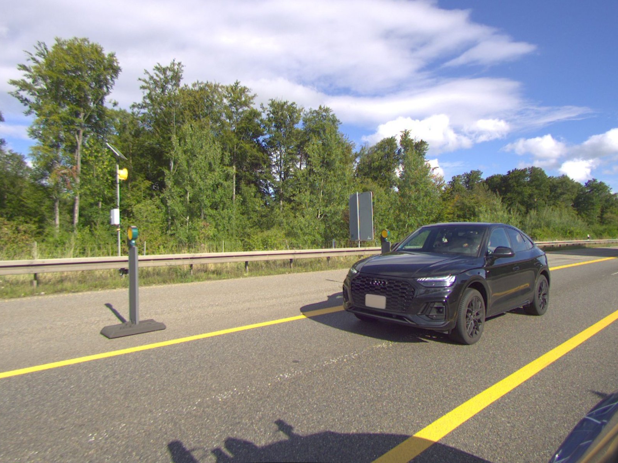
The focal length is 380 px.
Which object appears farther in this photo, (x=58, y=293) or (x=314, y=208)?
(x=314, y=208)

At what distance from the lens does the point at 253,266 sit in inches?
533

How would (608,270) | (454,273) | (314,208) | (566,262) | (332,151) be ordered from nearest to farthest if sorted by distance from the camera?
(454,273) < (608,270) < (566,262) < (314,208) < (332,151)

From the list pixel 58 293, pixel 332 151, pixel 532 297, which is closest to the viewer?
pixel 532 297

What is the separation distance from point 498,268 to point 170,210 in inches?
903

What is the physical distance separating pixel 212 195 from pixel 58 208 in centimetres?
3557

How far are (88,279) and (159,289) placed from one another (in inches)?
77.5

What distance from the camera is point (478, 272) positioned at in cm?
534

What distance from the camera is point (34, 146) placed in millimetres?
43543

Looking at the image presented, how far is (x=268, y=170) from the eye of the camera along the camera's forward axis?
225 feet

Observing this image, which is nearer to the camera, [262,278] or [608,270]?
[262,278]

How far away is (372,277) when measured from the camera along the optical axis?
5.53 m

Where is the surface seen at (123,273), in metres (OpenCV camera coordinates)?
(-5.00, 1.09, 10.11)

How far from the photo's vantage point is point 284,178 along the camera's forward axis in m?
68.8

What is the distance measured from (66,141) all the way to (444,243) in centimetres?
5374

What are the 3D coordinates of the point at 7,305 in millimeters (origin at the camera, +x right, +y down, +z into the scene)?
(-5598, 1328, 6851)

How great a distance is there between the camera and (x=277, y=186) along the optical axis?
67.7m

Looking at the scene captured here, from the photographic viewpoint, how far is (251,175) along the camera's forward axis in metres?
74.4

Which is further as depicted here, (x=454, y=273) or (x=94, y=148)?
(x=94, y=148)

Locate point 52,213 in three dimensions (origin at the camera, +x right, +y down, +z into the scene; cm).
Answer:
(-3391, -235, 4891)

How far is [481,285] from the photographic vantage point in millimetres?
5597

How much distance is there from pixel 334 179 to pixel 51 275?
25.3 m

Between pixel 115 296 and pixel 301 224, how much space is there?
23.2 m
